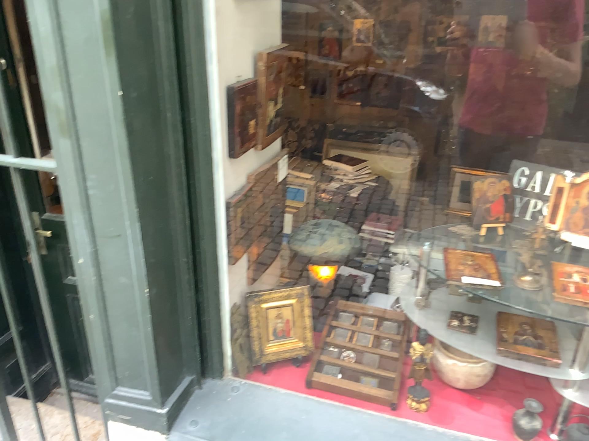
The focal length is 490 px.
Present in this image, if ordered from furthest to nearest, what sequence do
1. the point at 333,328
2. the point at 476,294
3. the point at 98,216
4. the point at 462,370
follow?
the point at 333,328 > the point at 462,370 > the point at 476,294 > the point at 98,216

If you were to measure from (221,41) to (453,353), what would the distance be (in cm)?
105

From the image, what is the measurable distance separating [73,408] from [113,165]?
91cm

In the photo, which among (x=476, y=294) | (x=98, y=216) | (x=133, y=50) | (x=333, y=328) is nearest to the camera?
(x=133, y=50)

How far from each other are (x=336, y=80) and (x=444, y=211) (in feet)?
1.18

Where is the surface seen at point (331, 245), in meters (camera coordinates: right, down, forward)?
(0.12, 0.07, 1.45)

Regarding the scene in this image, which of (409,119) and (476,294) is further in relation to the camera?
(476,294)

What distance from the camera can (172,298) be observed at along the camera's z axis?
1251 mm

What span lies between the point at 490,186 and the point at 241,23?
633mm

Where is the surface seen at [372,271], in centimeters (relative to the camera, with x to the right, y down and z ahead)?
(20, 12, 118)

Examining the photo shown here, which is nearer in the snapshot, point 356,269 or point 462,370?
point 356,269

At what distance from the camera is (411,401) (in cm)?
135

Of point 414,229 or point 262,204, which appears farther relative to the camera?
point 262,204

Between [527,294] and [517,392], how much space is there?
0.38m

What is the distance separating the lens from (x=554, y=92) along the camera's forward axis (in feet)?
2.94

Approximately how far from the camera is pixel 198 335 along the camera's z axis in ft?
4.44

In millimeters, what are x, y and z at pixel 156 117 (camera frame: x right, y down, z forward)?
(-286, -223, 1053)

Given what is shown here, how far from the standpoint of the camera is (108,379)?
126 centimetres

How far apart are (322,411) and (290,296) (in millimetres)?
354

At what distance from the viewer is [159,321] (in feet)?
3.93

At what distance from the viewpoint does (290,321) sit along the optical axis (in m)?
1.51

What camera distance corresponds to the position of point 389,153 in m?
1.03

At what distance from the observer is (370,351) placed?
60.2 inches
